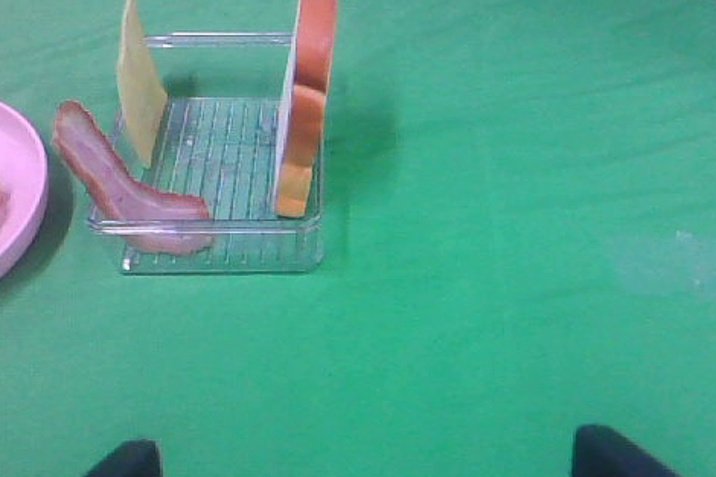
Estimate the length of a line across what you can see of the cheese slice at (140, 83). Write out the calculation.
True span ≈ 9.6 cm
Opposite edges: (125, 1), (152, 149)
Span in pixels = √((152 - 125)² + (149 - 1)²) = 150 px
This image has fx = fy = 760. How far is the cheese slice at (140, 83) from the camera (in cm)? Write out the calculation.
Distance from the camera = focal length × true span / span in pixels = 760 × 9.6 / 150 = 48.6 cm
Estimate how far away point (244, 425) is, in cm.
39.8
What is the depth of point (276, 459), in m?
0.39
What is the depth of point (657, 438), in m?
0.40
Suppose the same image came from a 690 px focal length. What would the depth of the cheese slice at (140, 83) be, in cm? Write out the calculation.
Distance from the camera = focal length × true span / span in pixels = 690 × 9.6 / 150 = 44.2 cm
